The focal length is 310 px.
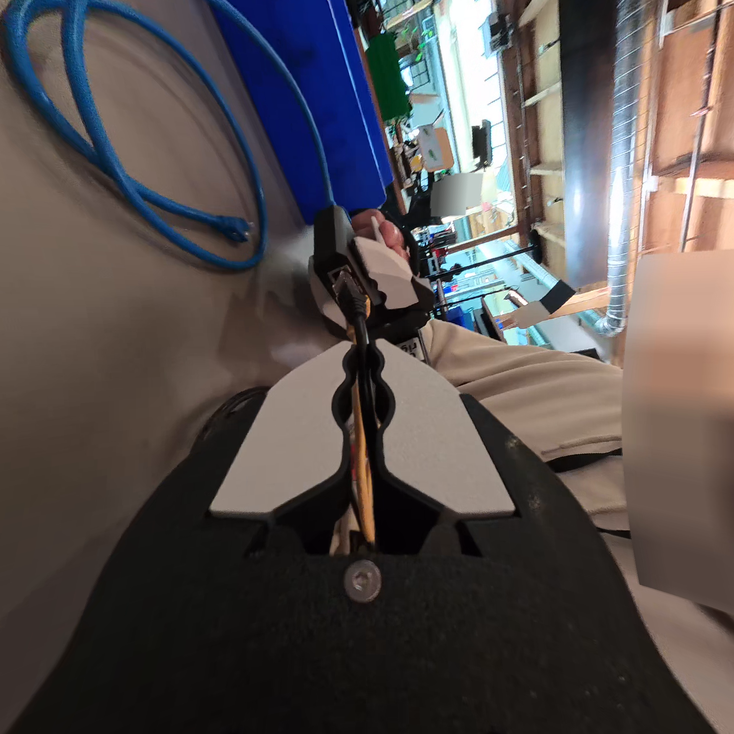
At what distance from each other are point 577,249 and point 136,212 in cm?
502.6

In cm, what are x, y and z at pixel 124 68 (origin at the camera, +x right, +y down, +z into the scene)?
(-13.5, -16.7, 17.2)

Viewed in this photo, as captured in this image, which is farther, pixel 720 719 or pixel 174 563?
pixel 720 719

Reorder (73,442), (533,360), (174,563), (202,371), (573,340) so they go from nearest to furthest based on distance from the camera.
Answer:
(174,563) < (73,442) < (202,371) < (533,360) < (573,340)

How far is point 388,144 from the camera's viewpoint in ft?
4.878

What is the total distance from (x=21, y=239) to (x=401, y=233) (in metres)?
0.211

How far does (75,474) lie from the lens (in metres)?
0.111

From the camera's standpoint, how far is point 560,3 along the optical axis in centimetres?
285.1

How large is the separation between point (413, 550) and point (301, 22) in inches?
17.38

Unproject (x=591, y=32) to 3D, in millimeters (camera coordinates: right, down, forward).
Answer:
(2133, -3174, 2920)

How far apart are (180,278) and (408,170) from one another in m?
1.692

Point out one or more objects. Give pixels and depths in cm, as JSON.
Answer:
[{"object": "switch", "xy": [333, 246], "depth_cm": 17.2}]

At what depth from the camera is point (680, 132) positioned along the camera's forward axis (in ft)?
9.827

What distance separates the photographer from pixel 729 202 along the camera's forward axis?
8.968 ft

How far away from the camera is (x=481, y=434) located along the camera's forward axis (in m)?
0.081

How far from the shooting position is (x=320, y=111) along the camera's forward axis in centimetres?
30.2

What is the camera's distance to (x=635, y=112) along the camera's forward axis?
2.722 m

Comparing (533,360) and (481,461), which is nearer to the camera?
(481,461)
